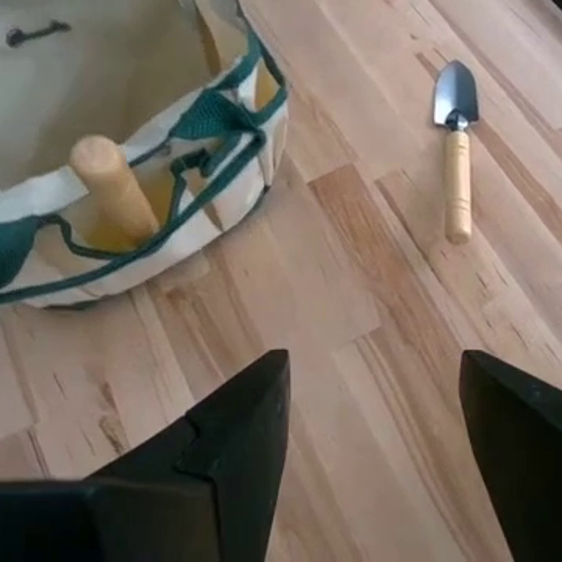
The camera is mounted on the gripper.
[request] To aim at the wooden handle seen at column 99, row 164, where should the TCP go, across and up or down (inches)?
[reply] 3.6 inches left, 1.3 inches up
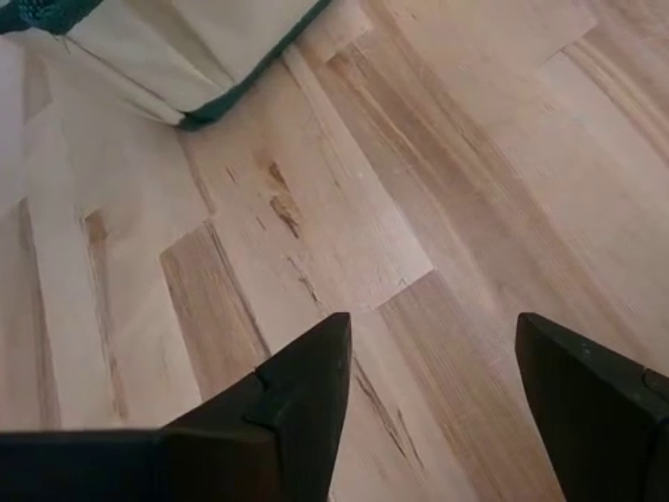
[request] To aim at the bag seen at column 174, row 55, where should the TCP go, across and up or down (inches)?
[reply] 4.9 inches left, 2.7 inches up
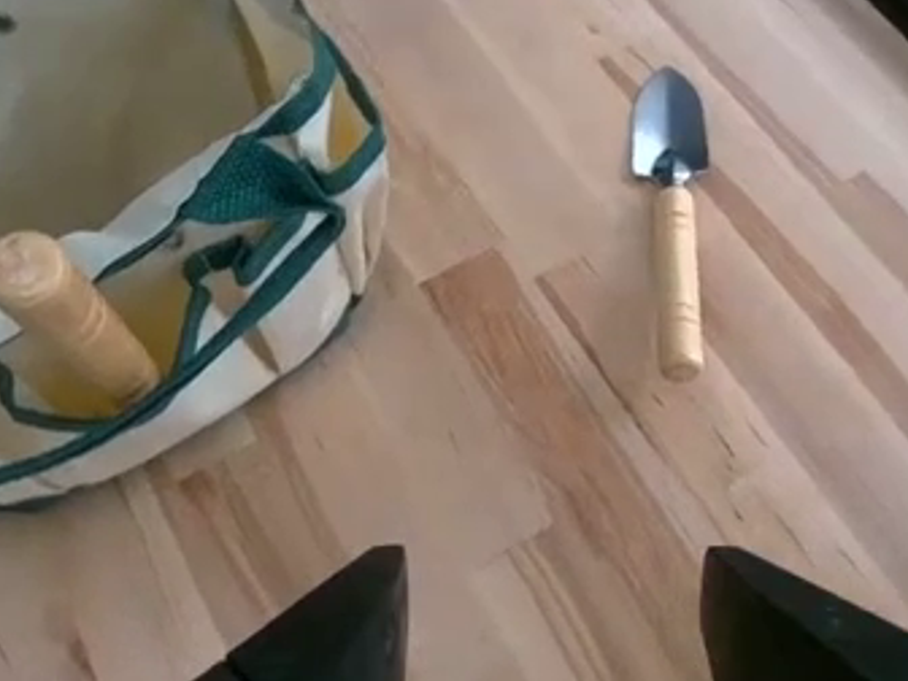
[request] To aim at the pale wooden handle seen at column 41, row 290, where should the TCP go, across and up or down (inches)?
[reply] 3.8 inches left, 0.8 inches up
